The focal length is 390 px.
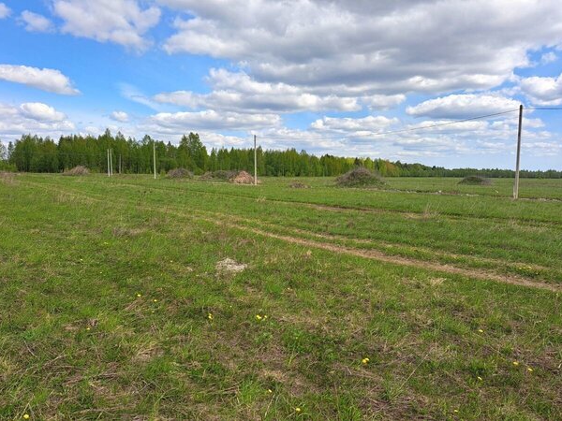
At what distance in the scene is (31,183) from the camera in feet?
113

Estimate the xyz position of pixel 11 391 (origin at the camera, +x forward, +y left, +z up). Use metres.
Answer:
(3.49, 2.39, -1.61)

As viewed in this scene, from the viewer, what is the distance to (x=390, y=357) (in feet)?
14.7

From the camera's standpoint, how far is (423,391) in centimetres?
383

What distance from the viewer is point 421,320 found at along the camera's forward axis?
5.48m

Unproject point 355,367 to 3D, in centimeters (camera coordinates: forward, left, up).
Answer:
(422, -80, -168)

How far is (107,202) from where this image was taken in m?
19.6

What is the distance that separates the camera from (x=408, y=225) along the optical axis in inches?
522

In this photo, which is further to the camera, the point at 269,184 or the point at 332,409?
the point at 269,184

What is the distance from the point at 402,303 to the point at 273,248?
4177 mm

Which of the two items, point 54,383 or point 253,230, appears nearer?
point 54,383

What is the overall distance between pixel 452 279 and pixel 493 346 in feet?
9.28

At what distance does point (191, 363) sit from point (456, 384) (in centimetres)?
272

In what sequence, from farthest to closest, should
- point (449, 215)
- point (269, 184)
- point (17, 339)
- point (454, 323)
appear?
point (269, 184), point (449, 215), point (454, 323), point (17, 339)

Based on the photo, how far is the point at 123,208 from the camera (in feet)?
56.4

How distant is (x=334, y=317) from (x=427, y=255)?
4746mm

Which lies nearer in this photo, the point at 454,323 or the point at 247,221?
the point at 454,323

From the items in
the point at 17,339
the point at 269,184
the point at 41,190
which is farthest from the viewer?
the point at 269,184

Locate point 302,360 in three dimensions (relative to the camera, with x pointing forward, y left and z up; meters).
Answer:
(4.36, -0.23, -1.67)

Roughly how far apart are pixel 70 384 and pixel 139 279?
10.9 feet

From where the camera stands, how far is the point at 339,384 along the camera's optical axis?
12.9ft

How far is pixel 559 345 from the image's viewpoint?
4.81m

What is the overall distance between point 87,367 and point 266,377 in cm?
182
